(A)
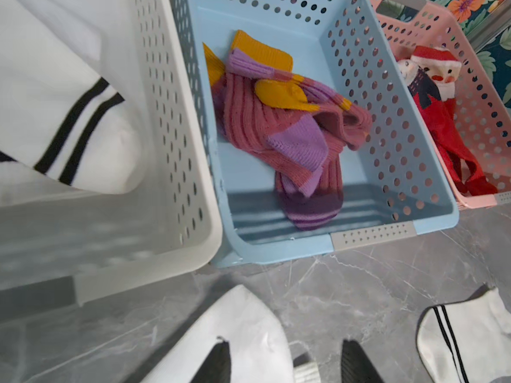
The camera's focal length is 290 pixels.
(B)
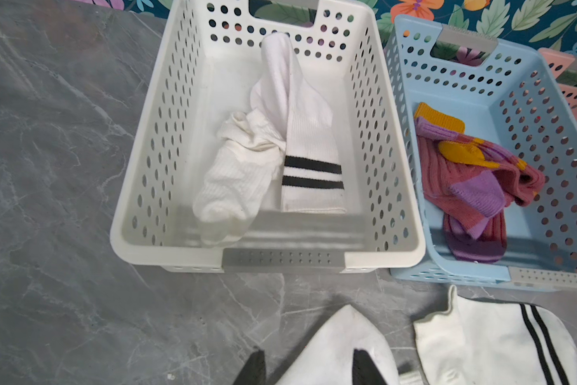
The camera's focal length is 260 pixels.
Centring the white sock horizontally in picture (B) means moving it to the left.
